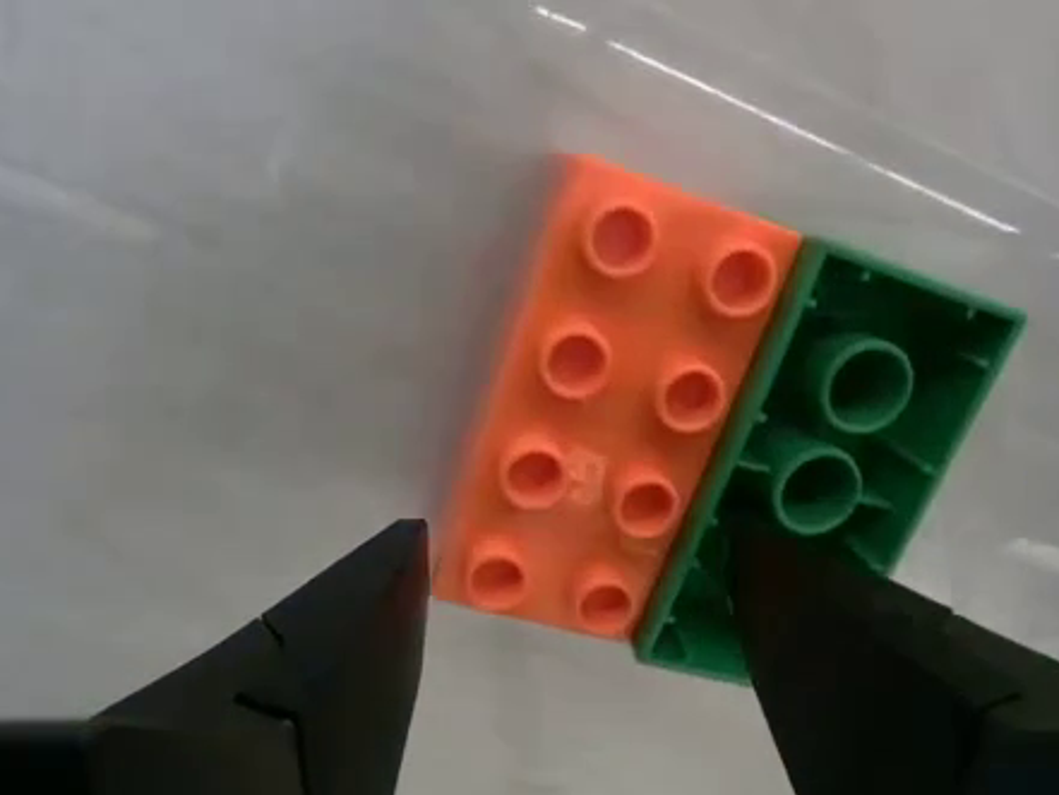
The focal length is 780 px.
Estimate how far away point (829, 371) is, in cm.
9.1
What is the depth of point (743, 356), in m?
0.10
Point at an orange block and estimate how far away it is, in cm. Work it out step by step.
Position in the image: (659, 267)
Edge pixels: (540, 620), (684, 195)
Apparent size = √((684 − 540)² + (620 − 195)²) = 449 px
Real size ≈ 5.8 cm
Depth = focal length × real size ÷ apparent size = 780 × 5.8 ÷ 449 = 10.1 cm
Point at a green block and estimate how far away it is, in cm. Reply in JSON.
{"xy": [882, 351], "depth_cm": 9.1}
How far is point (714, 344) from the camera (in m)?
0.10
